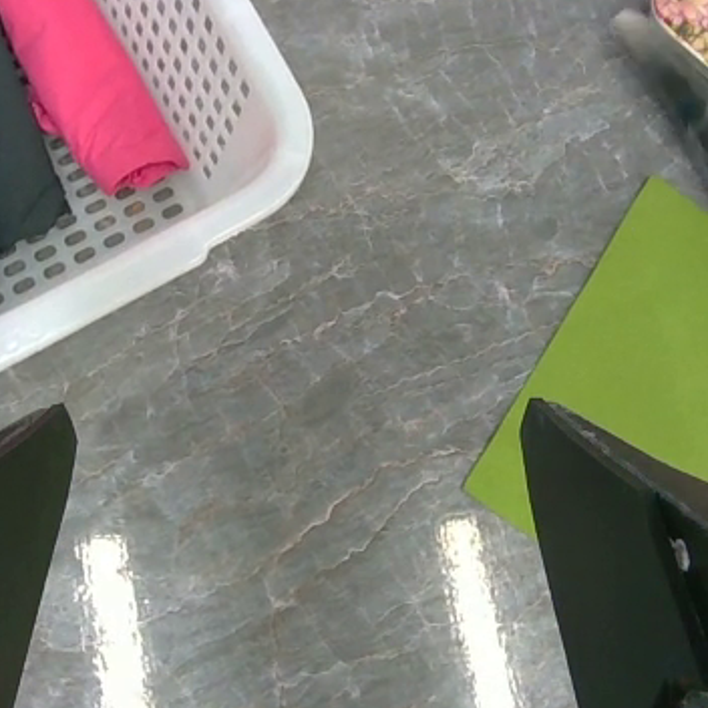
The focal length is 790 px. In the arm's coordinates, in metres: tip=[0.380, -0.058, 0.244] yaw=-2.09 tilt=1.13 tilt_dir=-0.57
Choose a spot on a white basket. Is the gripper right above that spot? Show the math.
White basket: at (254, 186)
Where the gripper would land: (252, 485)
Offset right in the image ≈ -0.005 m
Offset up in the image ≈ 0.103 m
Image right, in the arm's axes = (cos(yaw), sin(yaw)) = (cos(-2.09), sin(-2.09)) = (-0.496, -0.868)
Image up, in the arm's axes = (-sin(yaw), cos(yaw)) = (0.868, -0.496)
Move = offset right × image right + offset up × image up = -0.005 × (-0.496, -0.868) + 0.103 × (0.868, -0.496) = (0.092, -0.047) m
New position = tip + move = (0.380, -0.058) + (0.092, -0.047) = (0.472, -0.105) m
Distance to move = √(0.092² + (-0.047)²) = 0.103 m
Lined up (within 0.02 m)? 0.103 ≥ 0.02, so no
